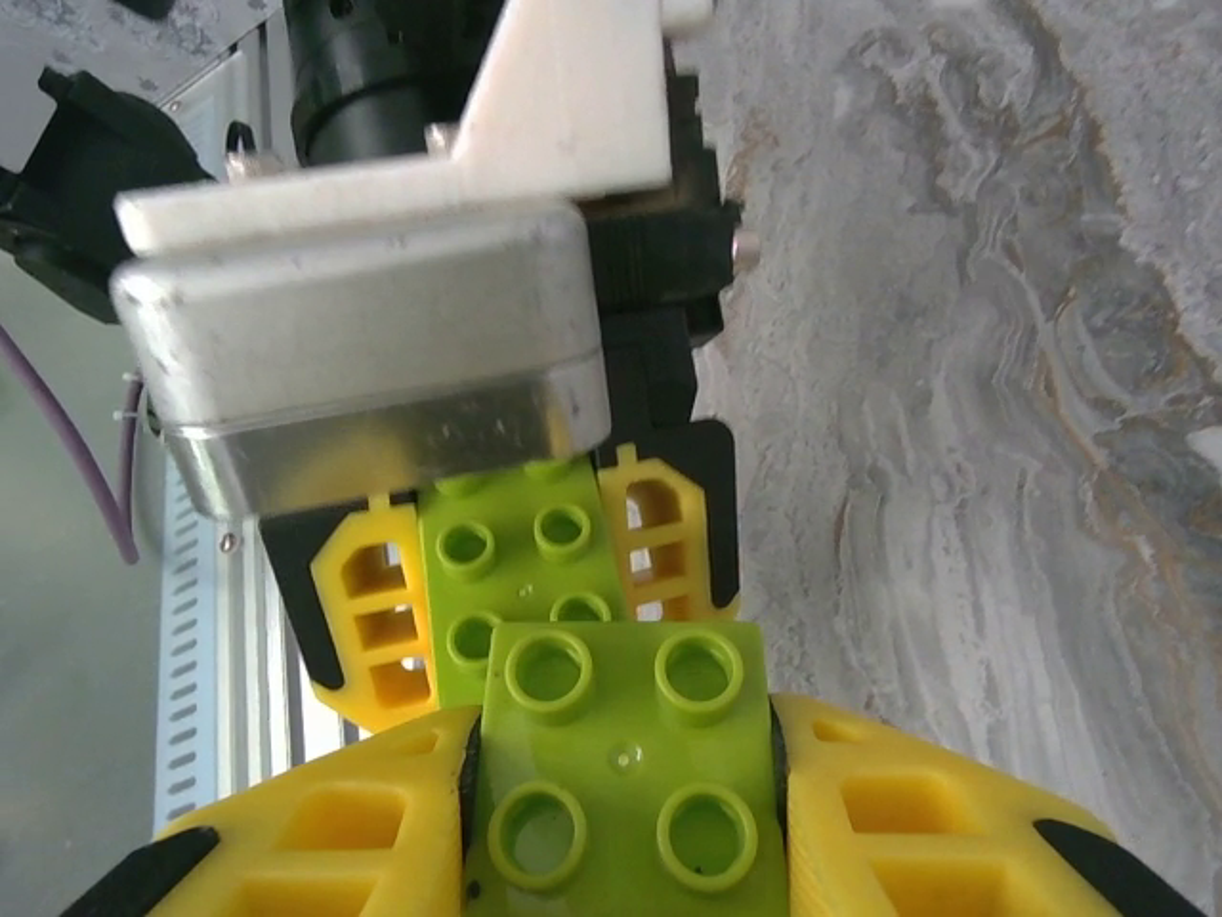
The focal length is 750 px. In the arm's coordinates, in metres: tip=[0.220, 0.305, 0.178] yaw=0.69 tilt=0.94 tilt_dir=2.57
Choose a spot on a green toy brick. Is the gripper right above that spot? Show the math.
Green toy brick: at (625, 791)
Spot straight below the gripper: (622, 741)
Error right in the picture ≈ 0.006 m
Error up in the picture ≈ -0.006 m
Picture right, in the arm's axes = (cos(yaw), sin(yaw)) = (cos(0.69), sin(0.69)) = (0.771, 0.637)
Picture up, in the arm's axes = (-sin(yaw), cos(yaw)) = (-0.637, 0.771)
Move = error right * picture right + error up * picture up = 0.006 * (0.771, 0.637) + (-0.006) * (-0.637, 0.771) = (0.008, -0.001) m
Target = tip + move = (0.220, 0.305) + (0.008, -0.001) = (0.228, 0.304) m
Distance to move = sqrt(0.008^2 + (-0.001)^2) = 0.008 m
Lined up (within 0.02 m)? 0.008 < 0.02, so yes
